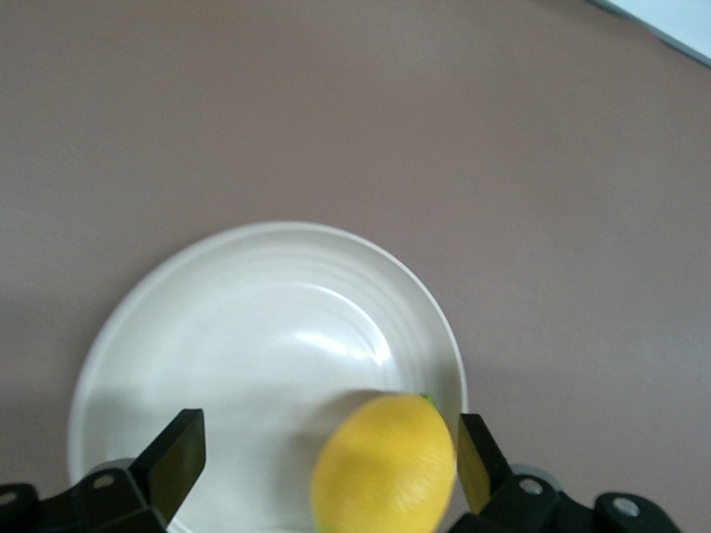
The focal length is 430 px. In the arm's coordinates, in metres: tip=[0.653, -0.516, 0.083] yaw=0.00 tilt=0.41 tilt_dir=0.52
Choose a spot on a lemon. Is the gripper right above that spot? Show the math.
Lemon: at (383, 465)
Spot straight below the gripper: (294, 403)
Error right in the image ~ 0.029 m
Error up in the image ~ -0.021 m
Image right, in the arm's axes = (cos(yaw), sin(yaw)) = (cos(0.00), sin(0.00)) = (1.000, 0.000)
Image up, in the arm's axes = (-sin(yaw), cos(yaw)) = (0.000, 1.000)
Move = error right * image right + error up * image up = 0.029 * (1.000, 0.000) + (-0.021) * (0.000, 1.000) = (0.029, -0.021) m
New position = tip + move = (0.653, -0.516) + (0.029, -0.021) = (0.682, -0.537) m
Distance to move = sqrt(0.029**2 + (-0.021)**2) = 0.036 m
Lined up (within 0.02 m)? 0.036 >= 0.02, so no
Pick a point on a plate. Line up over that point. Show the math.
Plate: at (200, 332)
Spot straight below the gripper: (294, 403)
Error right in the image ~ -0.048 m
Error up in the image ~ 0.038 m
Image right, in the arm's axes = (cos(yaw), sin(yaw)) = (cos(0.00), sin(0.00)) = (1.000, 0.000)
Image up, in the arm's axes = (-sin(yaw), cos(yaw)) = (0.000, 1.000)
Move = error right * image right + error up * image up = -0.048 * (1.000, 0.000) + 0.038 * (0.000, 1.000) = (-0.048, 0.038) m
New position = tip + move = (0.653, -0.516) + (-0.048, 0.038) = (0.605, -0.478) m
Distance to move = sqrt((-0.048)**2 + 0.038**2) = 0.061 m
Lined up before the move (within 0.02 m)? 0.061 >= 0.02, so no
